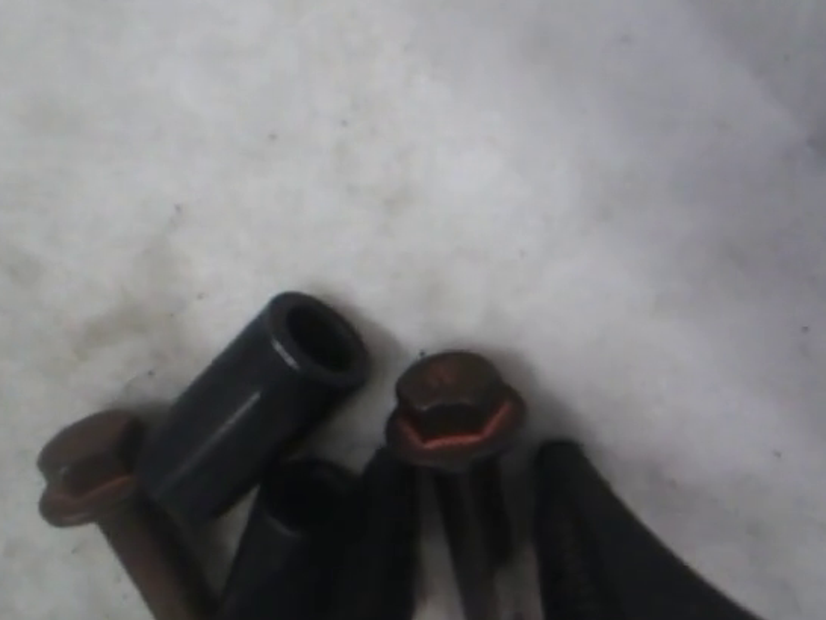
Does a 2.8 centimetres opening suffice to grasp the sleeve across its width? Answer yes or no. Yes.
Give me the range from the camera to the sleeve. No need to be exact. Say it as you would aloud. Ten centimetres.
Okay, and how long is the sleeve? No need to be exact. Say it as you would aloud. Four centimetres.
